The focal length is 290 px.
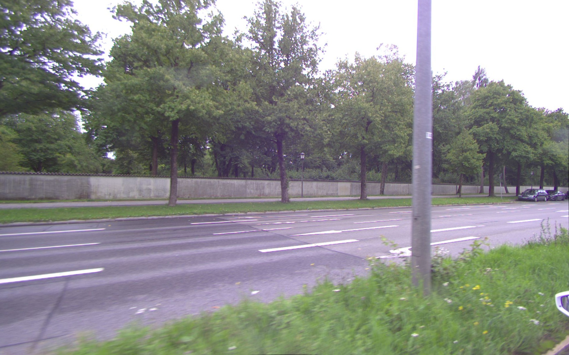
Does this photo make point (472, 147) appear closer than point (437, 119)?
No

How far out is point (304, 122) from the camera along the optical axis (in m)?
16.9

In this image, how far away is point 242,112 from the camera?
15.1 m

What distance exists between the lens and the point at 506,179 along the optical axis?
68.0 meters

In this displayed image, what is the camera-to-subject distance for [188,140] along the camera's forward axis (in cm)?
3843

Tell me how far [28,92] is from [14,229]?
7188 mm

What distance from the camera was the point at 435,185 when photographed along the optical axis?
164 ft

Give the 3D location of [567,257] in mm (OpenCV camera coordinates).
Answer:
(4211, 1123, 4367)

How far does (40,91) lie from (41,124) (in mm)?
39550

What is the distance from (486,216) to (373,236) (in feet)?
28.3

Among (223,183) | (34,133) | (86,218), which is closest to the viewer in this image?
(86,218)

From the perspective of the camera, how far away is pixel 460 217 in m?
13.1

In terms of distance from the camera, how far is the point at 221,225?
10.4 meters

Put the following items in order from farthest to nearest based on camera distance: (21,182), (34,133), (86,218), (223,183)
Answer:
(34,133) → (223,183) → (21,182) → (86,218)

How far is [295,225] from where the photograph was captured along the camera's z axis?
410 inches

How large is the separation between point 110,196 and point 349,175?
2838 cm

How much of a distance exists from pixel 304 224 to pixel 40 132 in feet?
168

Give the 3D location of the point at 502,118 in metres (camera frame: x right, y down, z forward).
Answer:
(25.17, -6.86, 33.98)

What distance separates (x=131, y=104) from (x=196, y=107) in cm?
387

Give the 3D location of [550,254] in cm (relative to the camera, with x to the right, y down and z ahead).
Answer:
(390, 107, 431)

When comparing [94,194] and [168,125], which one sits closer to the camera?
[168,125]

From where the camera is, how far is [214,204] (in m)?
17.4

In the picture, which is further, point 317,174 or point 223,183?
point 317,174
